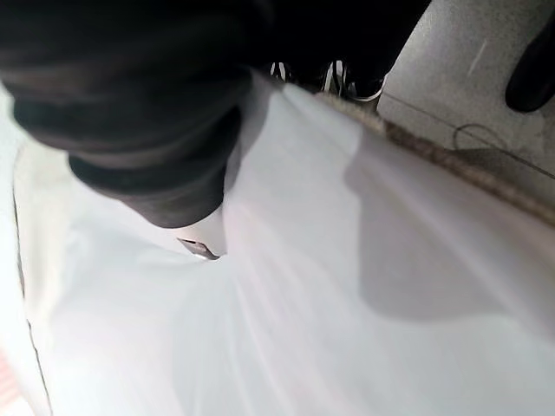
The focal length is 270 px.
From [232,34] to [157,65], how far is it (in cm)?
3.3

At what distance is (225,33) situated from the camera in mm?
106

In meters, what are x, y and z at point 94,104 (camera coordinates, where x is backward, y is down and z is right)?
(-0.104, -0.044, -0.064)

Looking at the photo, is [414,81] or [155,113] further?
[414,81]

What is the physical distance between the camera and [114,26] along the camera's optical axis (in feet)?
0.276

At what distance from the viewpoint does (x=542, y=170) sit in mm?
568

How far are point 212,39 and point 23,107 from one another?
8.6 centimetres

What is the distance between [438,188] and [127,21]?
14.6 centimetres

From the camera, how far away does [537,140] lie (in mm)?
562

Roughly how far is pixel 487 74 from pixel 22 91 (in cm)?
79.2

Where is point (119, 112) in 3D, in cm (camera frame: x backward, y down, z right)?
(-10.6, -4.2, -5.6)

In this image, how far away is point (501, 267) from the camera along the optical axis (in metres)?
0.130

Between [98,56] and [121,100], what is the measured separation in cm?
1.7

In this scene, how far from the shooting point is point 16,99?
0.111 meters

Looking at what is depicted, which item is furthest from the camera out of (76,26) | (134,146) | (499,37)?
(499,37)

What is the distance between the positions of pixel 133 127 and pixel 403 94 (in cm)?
72.2

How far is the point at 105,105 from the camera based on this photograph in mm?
105

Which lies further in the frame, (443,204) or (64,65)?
(443,204)

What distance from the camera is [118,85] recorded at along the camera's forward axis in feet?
0.322

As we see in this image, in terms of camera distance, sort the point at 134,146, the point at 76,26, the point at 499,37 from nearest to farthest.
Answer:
the point at 76,26
the point at 134,146
the point at 499,37

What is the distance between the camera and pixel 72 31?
82 mm

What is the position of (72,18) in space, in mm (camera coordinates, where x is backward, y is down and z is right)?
(-82, -61, -58)
